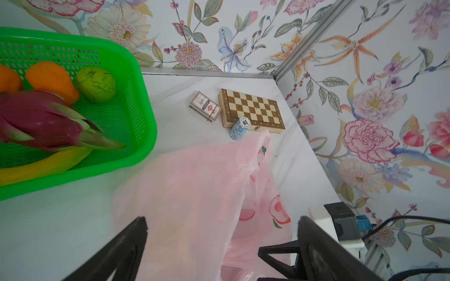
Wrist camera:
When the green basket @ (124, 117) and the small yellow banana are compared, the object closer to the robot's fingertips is the small yellow banana.
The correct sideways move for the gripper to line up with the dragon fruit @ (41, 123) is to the left.
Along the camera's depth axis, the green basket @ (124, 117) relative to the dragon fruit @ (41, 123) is farther.
